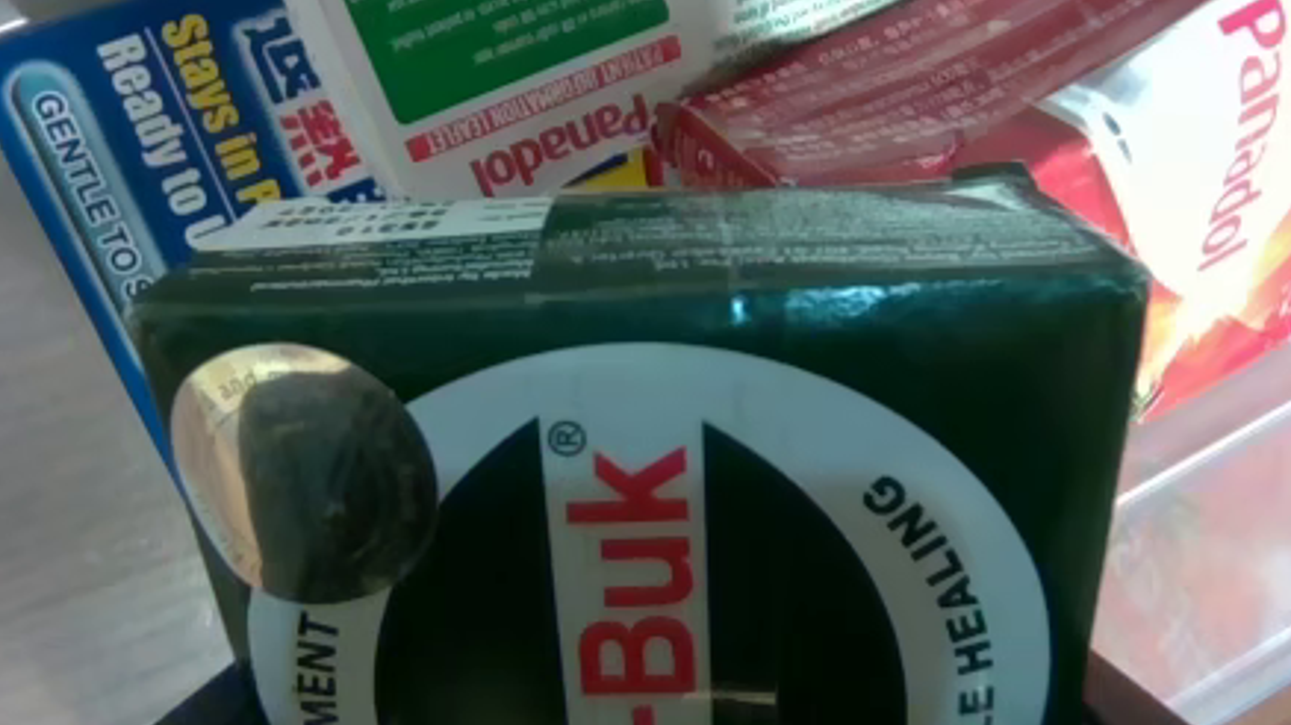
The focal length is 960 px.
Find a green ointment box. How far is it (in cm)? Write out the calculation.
Position in the image: (761, 405)
Opposite edges: (204, 528), (1109, 502)
Apparent size = sqrt((1109 - 204)**2 + (528 - 502)**2) = 905 px
True size ~ 5.8 cm
Depth = focal length * true size / apparent size = 960 * 5.8 / 905 = 6.2 cm
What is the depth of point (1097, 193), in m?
0.105
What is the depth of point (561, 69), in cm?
11.1
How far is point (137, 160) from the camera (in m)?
0.128
